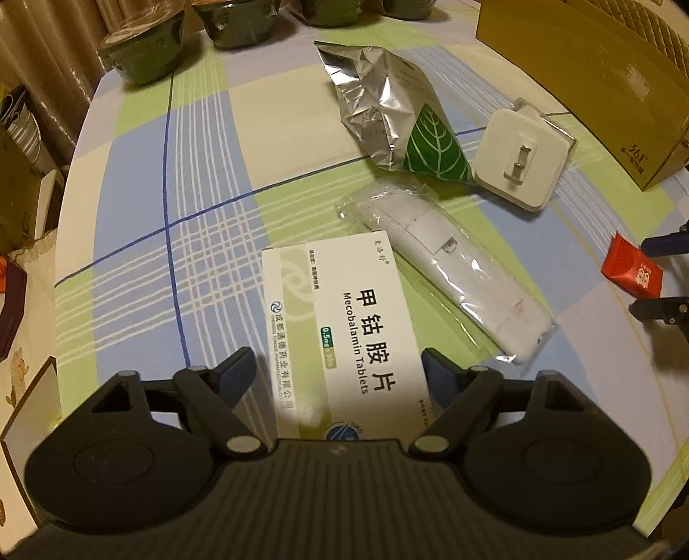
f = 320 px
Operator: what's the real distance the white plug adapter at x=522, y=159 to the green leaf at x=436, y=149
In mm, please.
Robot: 54 mm
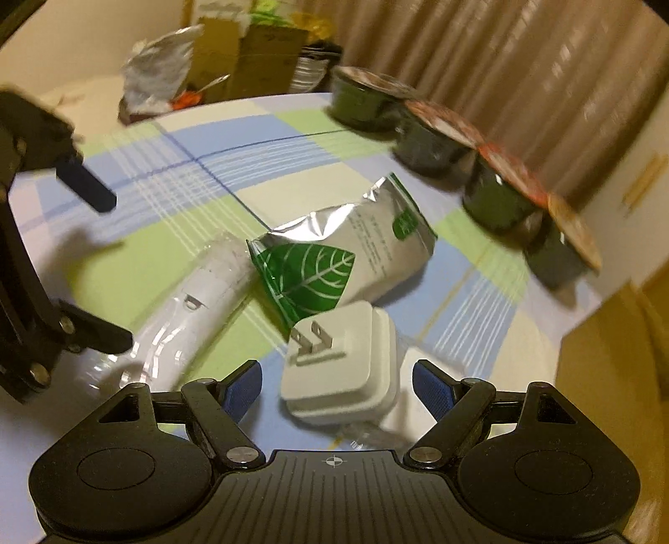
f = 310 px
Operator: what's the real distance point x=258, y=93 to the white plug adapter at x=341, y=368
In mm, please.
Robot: 1070 mm
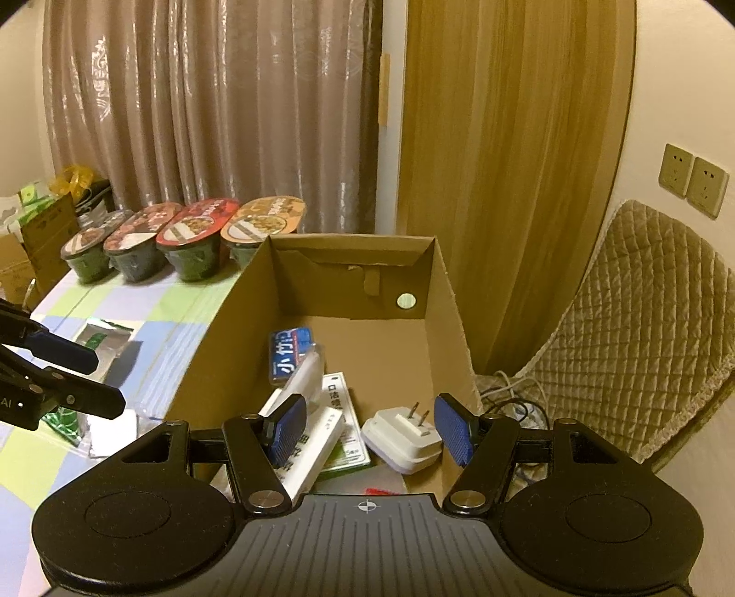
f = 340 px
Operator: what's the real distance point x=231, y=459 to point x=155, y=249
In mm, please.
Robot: 532 mm
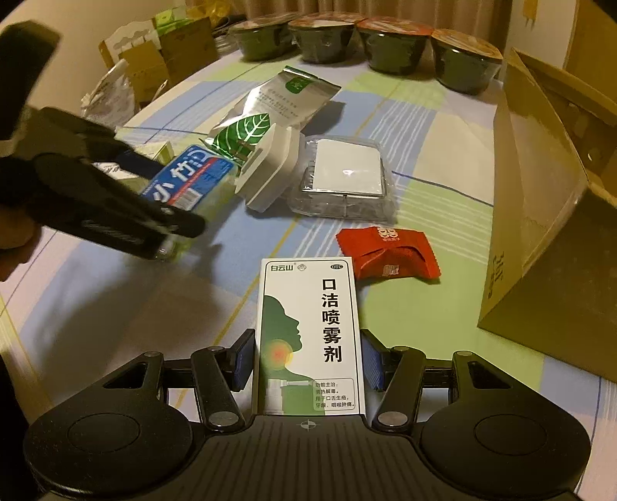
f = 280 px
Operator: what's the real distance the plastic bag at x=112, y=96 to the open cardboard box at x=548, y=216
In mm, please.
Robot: 1134 mm
